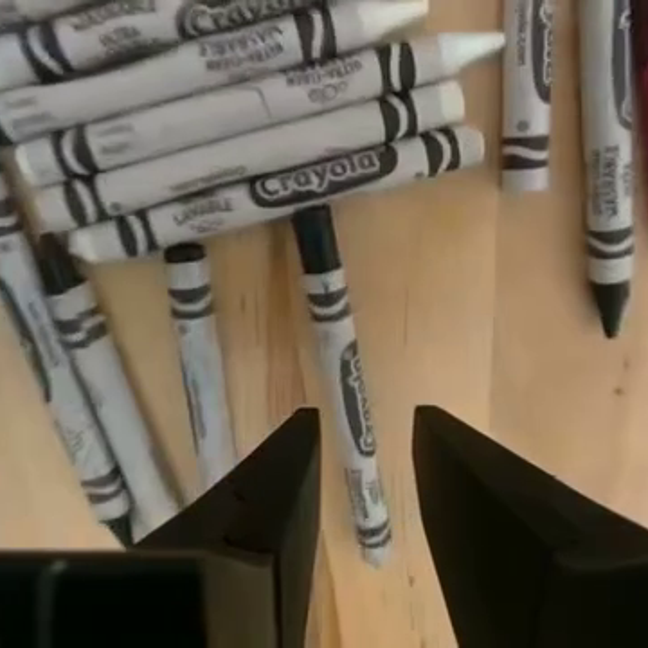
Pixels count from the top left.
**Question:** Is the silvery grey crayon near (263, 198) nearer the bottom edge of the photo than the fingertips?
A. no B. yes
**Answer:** A

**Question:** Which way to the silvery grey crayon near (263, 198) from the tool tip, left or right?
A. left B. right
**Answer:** A

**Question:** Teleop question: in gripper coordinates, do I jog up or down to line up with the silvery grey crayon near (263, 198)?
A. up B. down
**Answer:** A

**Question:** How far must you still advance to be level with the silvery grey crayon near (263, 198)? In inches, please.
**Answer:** 0.7 inches

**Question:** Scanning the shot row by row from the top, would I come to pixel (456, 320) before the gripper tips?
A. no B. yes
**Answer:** B

